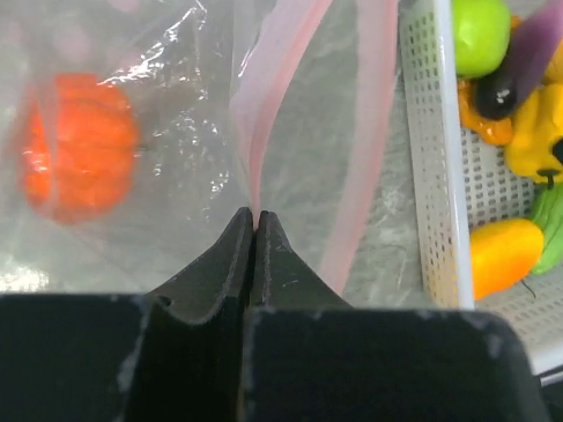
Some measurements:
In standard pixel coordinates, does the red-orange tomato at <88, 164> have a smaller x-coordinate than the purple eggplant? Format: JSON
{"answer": "yes"}
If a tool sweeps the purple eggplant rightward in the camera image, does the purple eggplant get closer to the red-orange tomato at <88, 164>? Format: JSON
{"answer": "no"}
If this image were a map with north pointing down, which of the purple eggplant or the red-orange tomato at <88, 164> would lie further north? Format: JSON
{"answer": "the red-orange tomato"}
